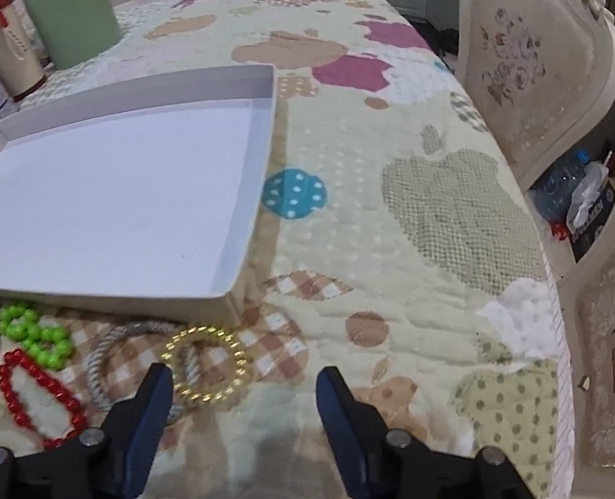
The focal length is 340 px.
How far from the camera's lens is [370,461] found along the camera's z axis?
6.9 cm

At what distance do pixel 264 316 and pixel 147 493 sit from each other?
105mm

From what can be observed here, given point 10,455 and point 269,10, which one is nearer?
point 10,455

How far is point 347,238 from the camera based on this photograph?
7.42 inches

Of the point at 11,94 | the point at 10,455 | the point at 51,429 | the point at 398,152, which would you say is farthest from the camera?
the point at 11,94

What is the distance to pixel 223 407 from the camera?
13.6 centimetres

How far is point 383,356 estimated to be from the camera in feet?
0.499

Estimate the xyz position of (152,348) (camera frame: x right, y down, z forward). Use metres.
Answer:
(-0.076, 0.049, 0.149)

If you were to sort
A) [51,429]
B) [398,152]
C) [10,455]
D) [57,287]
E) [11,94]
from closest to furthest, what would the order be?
[10,455] → [51,429] → [57,287] → [398,152] → [11,94]

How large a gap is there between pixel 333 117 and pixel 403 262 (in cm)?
13.7

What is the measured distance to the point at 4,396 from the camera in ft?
0.387

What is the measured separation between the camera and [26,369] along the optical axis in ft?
0.427

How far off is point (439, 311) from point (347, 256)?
0.058 meters

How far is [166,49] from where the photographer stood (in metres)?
0.360

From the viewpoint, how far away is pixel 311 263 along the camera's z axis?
7.06 inches

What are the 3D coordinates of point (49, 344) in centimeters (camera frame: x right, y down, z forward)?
(-14.5, 5.2, 14.3)

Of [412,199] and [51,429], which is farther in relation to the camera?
[412,199]

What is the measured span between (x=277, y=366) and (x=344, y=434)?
0.068 metres

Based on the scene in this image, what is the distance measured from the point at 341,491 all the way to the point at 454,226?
0.159 meters

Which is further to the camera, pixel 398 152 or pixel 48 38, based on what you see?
pixel 48 38

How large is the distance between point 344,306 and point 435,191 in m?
0.106

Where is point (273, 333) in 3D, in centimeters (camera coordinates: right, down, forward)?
(-1.6, 4.0, 15.7)

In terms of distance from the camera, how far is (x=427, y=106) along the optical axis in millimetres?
270
